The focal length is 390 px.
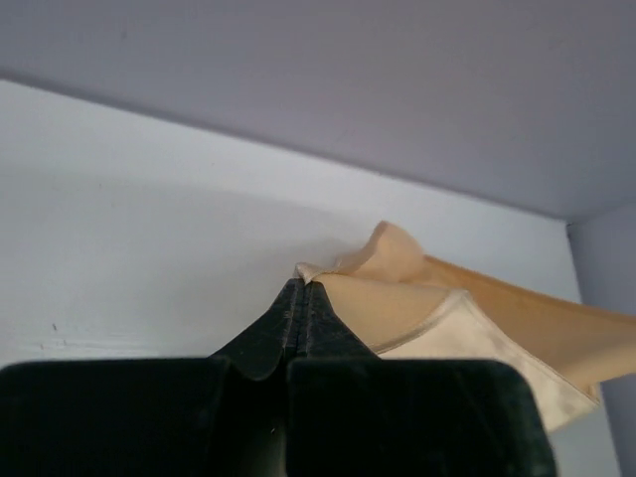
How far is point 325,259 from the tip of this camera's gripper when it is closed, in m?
0.431

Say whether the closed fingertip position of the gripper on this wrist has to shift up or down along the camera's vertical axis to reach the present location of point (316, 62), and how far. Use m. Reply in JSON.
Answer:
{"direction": "up", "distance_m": 0.223}

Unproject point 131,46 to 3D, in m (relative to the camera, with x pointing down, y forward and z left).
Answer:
(-0.217, 0.422, 0.208)

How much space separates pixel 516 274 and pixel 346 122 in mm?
467

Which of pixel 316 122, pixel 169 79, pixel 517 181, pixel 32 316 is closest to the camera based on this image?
pixel 32 316

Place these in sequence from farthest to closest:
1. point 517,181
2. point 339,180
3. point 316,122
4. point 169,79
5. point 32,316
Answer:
point 517,181, point 339,180, point 316,122, point 169,79, point 32,316

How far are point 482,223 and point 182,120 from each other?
0.569m

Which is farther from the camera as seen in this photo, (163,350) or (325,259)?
(325,259)

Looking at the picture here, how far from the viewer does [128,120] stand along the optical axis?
0.510 meters

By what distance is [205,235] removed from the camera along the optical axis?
1.681 feet

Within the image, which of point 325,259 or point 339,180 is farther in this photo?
point 339,180

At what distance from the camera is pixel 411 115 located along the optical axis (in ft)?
1.745

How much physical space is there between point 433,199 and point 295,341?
672 mm

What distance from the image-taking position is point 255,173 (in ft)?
1.871

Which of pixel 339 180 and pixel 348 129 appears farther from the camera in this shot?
pixel 339 180

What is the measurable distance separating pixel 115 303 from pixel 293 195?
281mm

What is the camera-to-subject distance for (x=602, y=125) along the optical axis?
54.5 centimetres

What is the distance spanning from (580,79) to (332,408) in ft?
1.860

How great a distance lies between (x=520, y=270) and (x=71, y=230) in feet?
2.491

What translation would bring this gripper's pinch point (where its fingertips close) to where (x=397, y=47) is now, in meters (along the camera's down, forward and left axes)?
(-0.229, 0.268, -0.089)

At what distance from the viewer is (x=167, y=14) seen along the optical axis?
1.254 ft

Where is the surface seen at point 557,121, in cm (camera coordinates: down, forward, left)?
(-17.2, 54.0, -33.3)

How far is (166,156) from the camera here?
20.43 inches

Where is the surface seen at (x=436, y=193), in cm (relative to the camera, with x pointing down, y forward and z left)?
(-9.5, 72.4, -21.6)

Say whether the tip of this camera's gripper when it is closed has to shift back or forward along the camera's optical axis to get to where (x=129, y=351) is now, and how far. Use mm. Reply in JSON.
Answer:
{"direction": "forward", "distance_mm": 288}

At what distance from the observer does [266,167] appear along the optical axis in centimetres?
58.1

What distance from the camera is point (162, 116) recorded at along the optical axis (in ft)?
1.761
